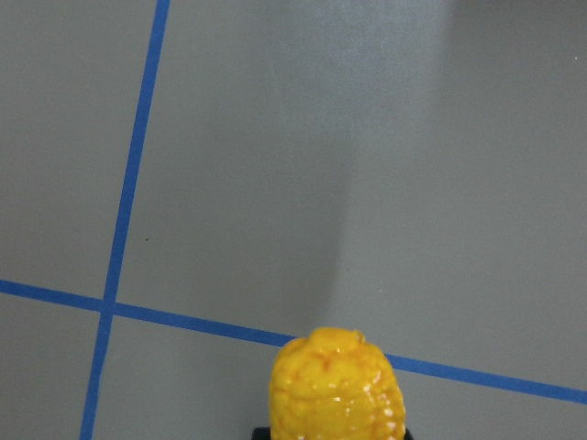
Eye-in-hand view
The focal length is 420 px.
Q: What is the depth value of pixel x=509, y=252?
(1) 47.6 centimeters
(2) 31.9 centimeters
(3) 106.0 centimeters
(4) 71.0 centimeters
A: (2) 31.9 centimeters
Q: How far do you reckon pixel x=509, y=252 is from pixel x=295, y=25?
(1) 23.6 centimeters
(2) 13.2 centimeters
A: (1) 23.6 centimeters
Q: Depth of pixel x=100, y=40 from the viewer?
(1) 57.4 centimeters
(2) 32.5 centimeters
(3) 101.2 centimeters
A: (2) 32.5 centimeters
